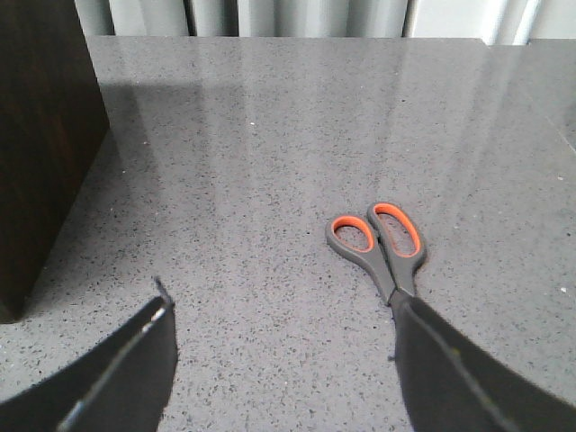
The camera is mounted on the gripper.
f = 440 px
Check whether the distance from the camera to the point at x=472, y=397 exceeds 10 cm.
Nope
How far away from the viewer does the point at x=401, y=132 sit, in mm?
495 mm
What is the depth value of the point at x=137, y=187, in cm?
41.7 cm
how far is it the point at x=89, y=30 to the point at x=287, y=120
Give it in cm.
39.1 cm
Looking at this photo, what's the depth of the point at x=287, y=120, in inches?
20.1 in
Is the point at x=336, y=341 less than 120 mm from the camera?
Nope
